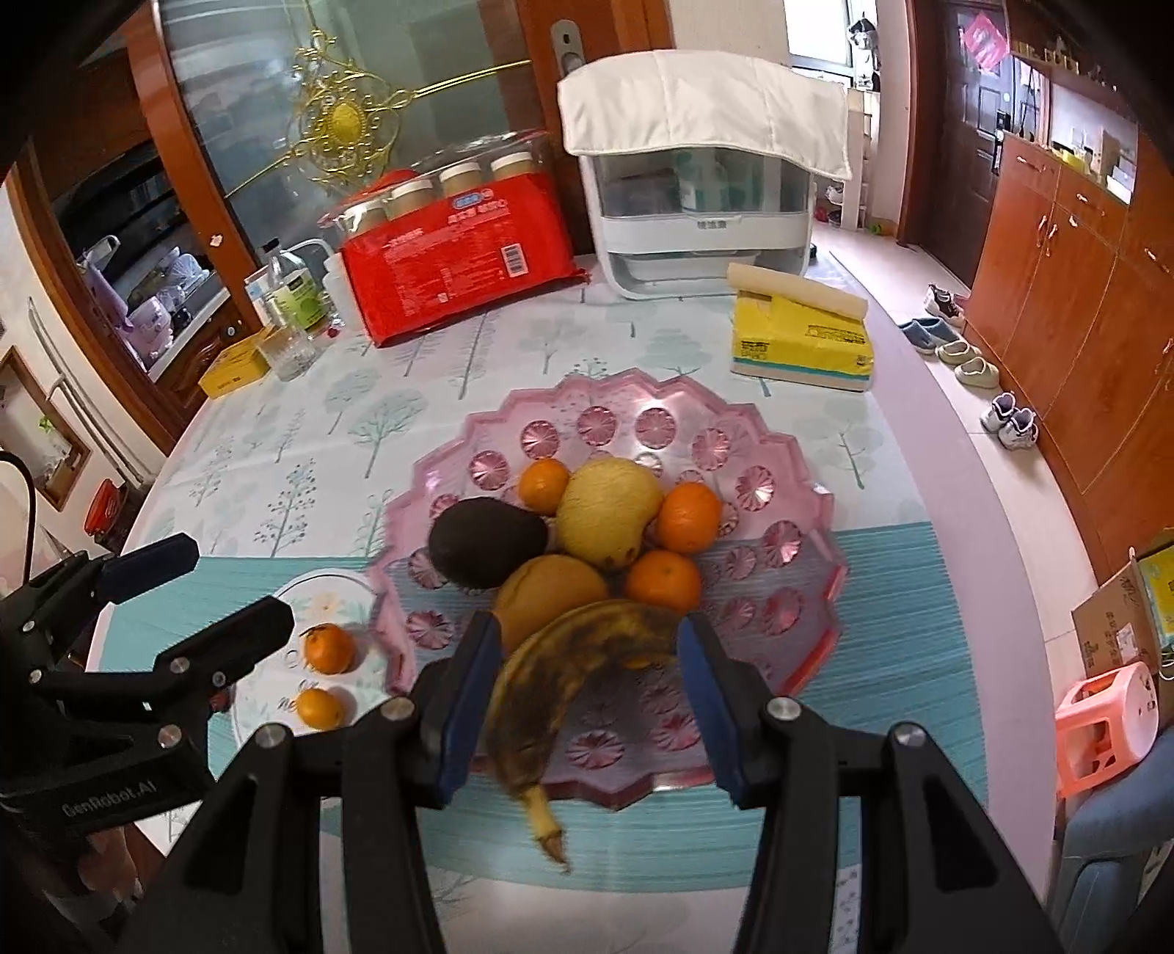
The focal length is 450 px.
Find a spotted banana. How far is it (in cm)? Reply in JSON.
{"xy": [533, 685], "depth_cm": 17.4}
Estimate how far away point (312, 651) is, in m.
0.268
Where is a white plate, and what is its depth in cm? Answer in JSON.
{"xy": [265, 683], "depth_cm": 28.7}
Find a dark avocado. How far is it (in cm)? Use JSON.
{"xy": [485, 541], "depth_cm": 25.4}
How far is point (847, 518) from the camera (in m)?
0.294
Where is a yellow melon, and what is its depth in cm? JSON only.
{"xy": [607, 511], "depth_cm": 25.6}
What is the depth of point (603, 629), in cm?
20.0
